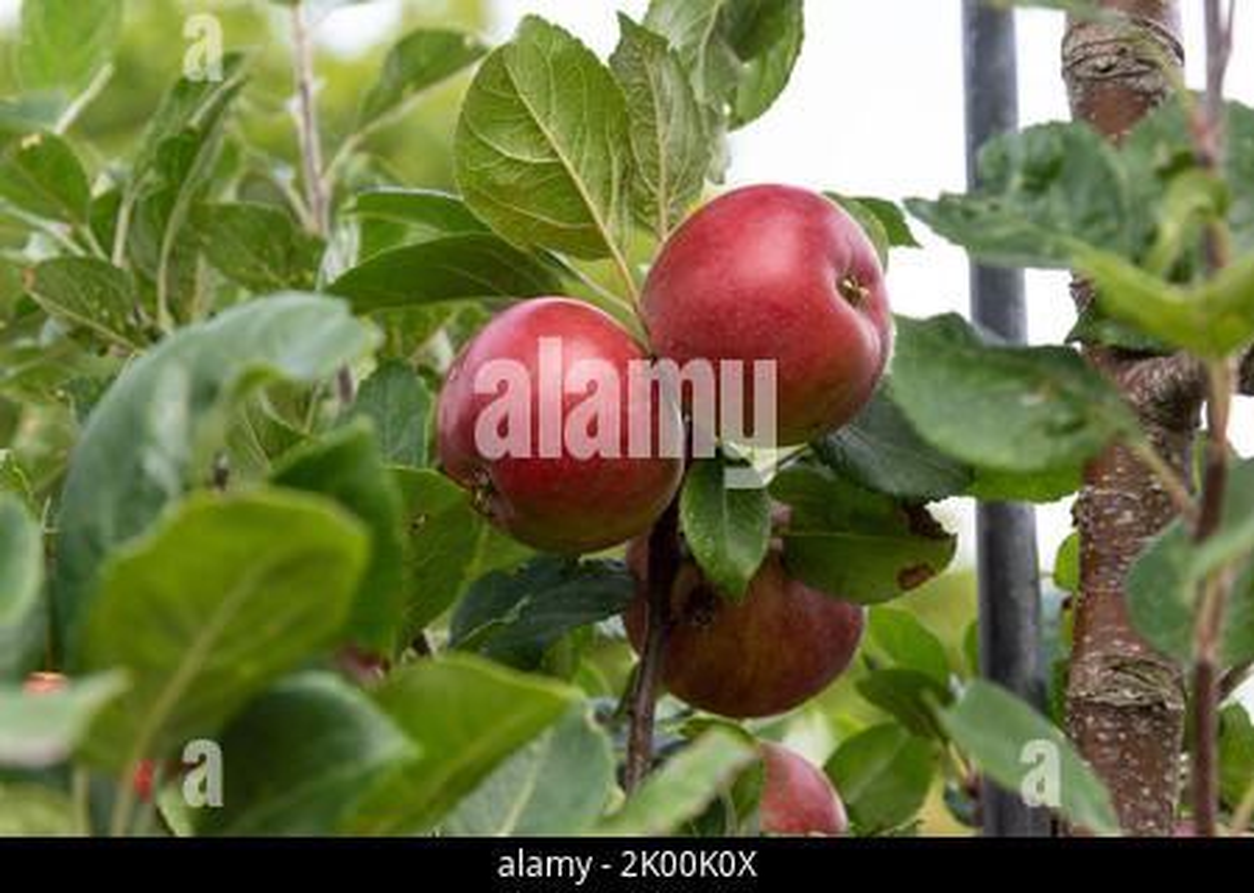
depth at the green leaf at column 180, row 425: 26.2 inches
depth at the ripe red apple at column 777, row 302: 35.2 inches
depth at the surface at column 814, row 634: 38.3 inches
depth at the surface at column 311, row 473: 26.3 inches
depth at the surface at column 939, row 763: 45.9 inches
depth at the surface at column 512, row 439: 35.3 inches
